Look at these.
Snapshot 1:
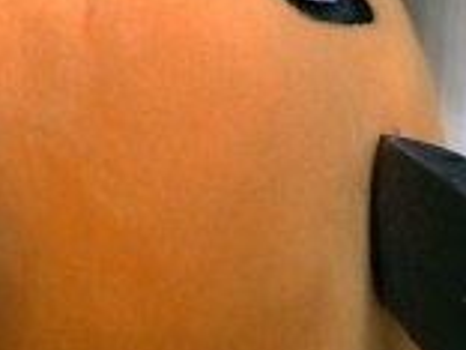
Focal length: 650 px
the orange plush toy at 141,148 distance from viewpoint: 8.3 cm
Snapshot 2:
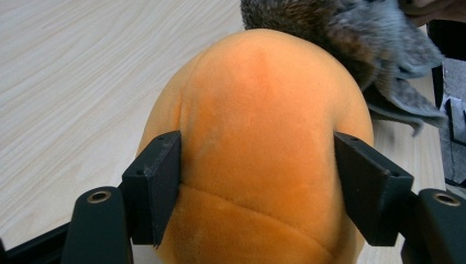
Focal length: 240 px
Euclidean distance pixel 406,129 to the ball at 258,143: 20.1 cm
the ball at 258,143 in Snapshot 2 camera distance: 8.3 cm
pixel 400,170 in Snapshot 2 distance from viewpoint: 6.7 cm
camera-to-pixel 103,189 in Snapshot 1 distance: 8.2 cm
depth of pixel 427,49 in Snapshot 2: 16.5 cm
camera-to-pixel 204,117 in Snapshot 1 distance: 8.4 cm
